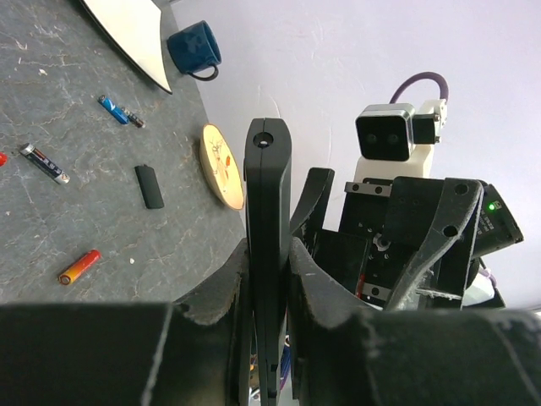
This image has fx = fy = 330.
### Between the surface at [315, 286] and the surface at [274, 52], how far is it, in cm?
81.4 cm.

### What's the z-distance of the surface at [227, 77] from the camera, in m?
0.822 m.

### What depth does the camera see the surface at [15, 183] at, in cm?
24.9 cm.

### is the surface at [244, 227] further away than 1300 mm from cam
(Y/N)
N.

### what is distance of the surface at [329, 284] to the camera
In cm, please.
9.2 cm.

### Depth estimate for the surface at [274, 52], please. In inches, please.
31.6 in.

